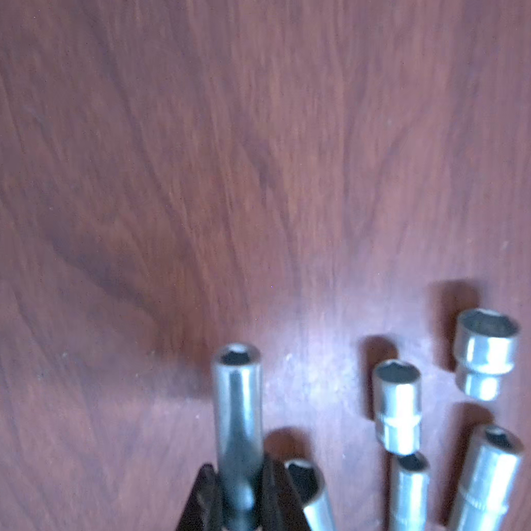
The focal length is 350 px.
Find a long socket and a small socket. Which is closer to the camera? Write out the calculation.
Long socket: at (238, 358), depth ≈ 8.2 cm
Small socket: at (393, 375), depth ≈ 11.0 cm
Depths: 8.2 < 11.0
Closer: long socket
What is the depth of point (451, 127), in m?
0.097
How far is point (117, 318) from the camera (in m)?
0.107
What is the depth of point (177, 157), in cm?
9.5
